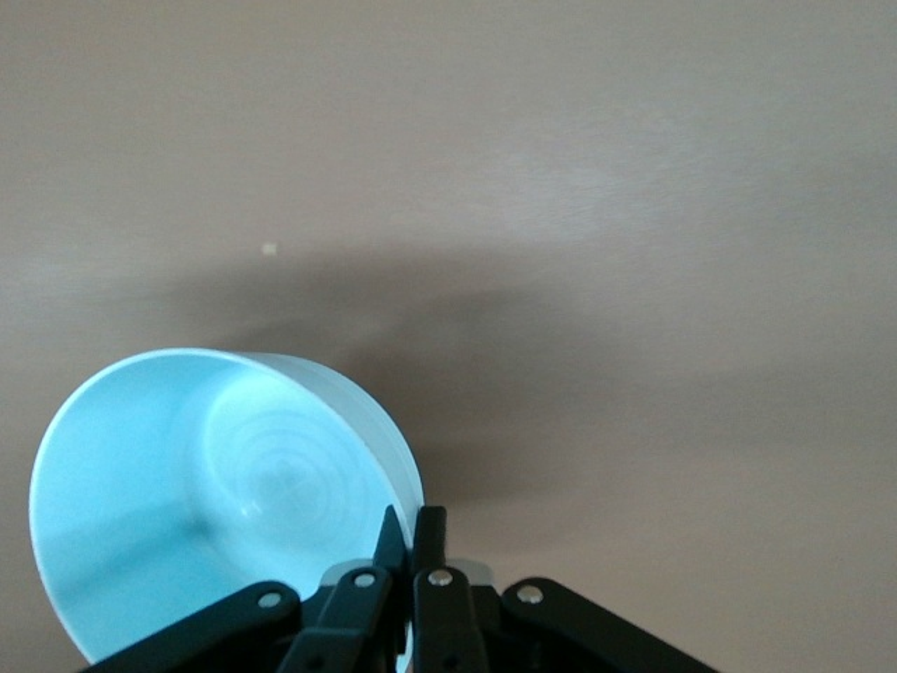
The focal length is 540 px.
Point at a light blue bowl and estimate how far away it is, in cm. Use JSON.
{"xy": [198, 476], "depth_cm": 17.9}
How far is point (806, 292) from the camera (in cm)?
22.6
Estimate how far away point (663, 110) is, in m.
0.217
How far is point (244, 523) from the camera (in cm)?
18.5
